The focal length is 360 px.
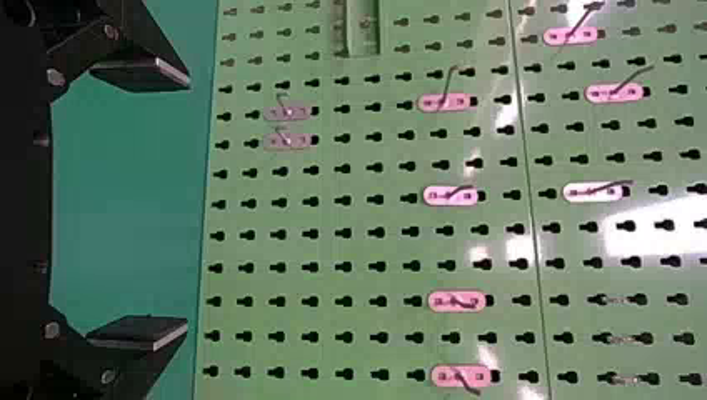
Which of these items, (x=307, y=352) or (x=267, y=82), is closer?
(x=307, y=352)

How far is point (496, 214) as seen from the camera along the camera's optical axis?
1.757 feet

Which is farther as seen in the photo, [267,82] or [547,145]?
[267,82]

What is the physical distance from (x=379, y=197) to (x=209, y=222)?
0.909 feet

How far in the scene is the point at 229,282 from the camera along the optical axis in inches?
22.05

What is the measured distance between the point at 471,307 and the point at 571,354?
5.79 inches

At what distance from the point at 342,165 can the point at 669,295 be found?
0.498m

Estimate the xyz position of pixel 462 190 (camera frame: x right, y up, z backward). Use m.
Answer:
(0.166, 0.018, -0.542)

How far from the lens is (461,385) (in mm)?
500

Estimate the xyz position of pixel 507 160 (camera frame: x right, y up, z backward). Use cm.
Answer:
(24.2, 6.5, -56.0)

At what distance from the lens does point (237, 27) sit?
647 millimetres

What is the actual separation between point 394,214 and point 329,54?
0.979 ft

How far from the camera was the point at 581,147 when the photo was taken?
0.539 metres

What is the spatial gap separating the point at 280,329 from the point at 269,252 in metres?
0.116

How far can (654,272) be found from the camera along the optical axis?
49.9 centimetres

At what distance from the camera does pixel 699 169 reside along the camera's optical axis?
51.6cm

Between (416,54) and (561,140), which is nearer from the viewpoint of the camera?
(561,140)

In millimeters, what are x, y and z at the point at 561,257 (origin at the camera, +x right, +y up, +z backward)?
(300, -79, -514)

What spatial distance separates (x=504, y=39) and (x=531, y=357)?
491mm

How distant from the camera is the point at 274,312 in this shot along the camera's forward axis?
0.544 metres

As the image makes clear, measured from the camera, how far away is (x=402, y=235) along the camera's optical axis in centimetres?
54.4
